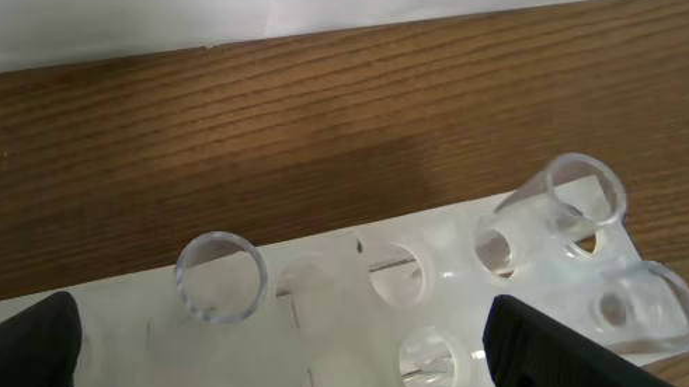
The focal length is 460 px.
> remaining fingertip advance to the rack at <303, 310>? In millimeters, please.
14 mm.
